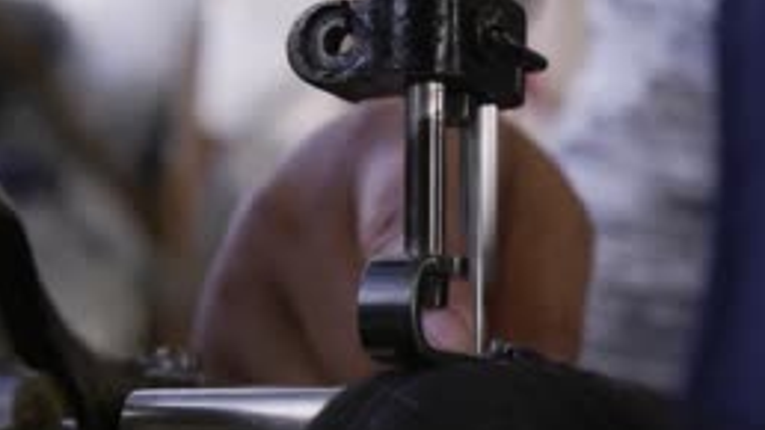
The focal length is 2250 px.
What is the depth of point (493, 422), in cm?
30.6
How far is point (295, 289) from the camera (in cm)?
47.6
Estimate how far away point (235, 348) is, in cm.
48.0
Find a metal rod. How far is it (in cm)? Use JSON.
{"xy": [481, 212], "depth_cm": 36.4}
